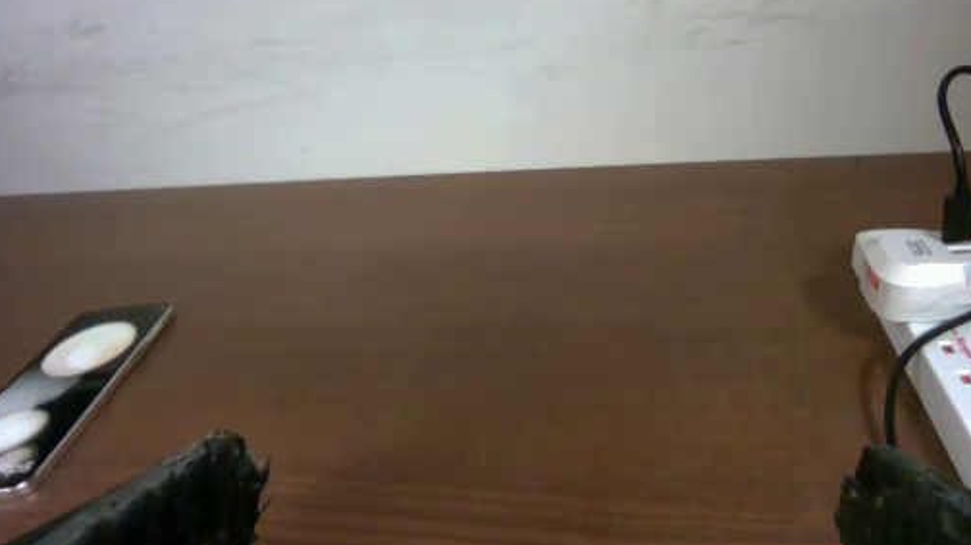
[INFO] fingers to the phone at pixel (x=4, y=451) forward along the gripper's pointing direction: 18.9 cm
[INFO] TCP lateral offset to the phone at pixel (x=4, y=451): 30.6 cm to the left
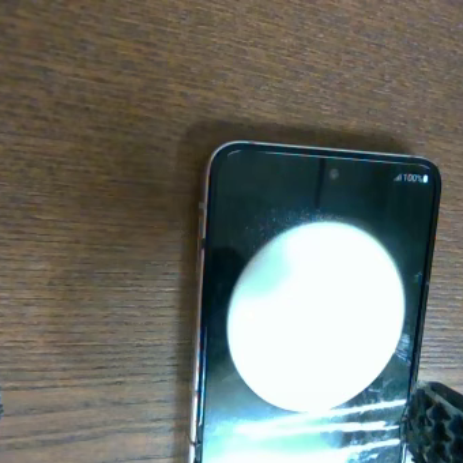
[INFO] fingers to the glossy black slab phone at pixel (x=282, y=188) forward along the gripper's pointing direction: 4.4 cm
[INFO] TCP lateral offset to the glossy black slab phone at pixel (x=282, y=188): 2.0 cm to the right
